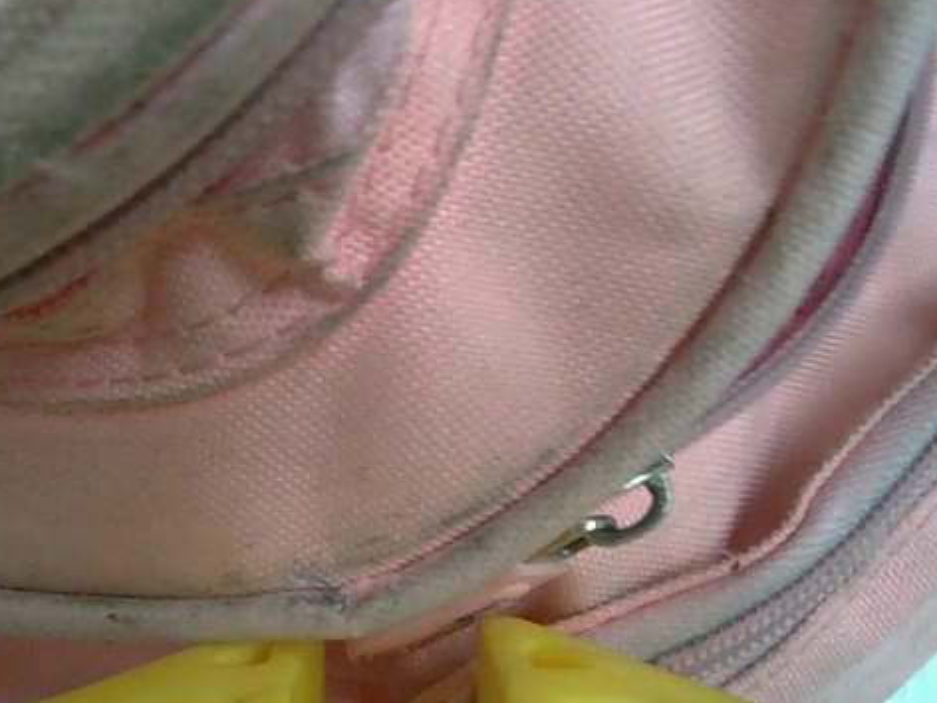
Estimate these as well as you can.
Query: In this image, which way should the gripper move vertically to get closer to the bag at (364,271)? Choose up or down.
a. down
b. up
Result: b.
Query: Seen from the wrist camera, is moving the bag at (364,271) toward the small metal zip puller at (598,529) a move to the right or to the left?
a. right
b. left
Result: a.
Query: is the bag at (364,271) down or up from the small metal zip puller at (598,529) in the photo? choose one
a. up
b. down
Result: a.
